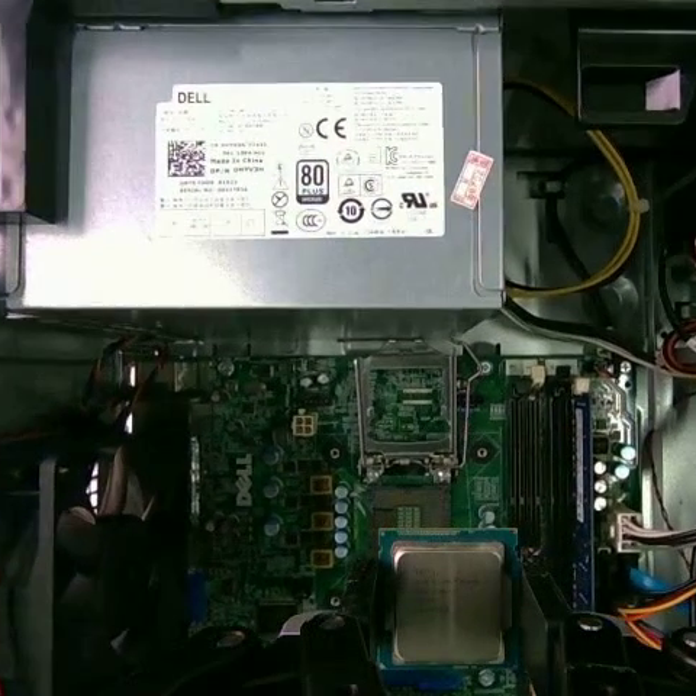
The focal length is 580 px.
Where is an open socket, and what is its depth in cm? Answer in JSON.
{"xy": [405, 413], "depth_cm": 29.2}
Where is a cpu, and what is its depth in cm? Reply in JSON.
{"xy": [448, 601], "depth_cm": 15.0}
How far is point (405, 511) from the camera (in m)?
0.290
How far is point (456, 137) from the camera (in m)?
0.155
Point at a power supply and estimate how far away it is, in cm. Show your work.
Position in the image: (273, 161)
Edge pixels: (70, 162), (501, 164)
Apparent size = sqrt((501 - 70)^2 + (164 - 162)^2) = 431 px
Physical size: about 11.6 cm
Distance from the camera = focal length * physical size / apparent size = 580 * 11.6 / 431 = 15.6 cm
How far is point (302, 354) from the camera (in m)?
0.297
